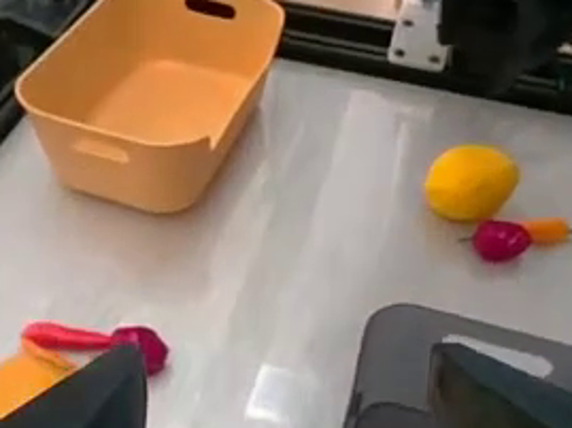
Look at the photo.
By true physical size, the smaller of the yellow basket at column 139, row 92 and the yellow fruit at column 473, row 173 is the yellow fruit.
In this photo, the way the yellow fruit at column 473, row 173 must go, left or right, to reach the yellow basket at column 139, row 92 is left.
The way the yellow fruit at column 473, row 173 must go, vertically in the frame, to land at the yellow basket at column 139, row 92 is up.
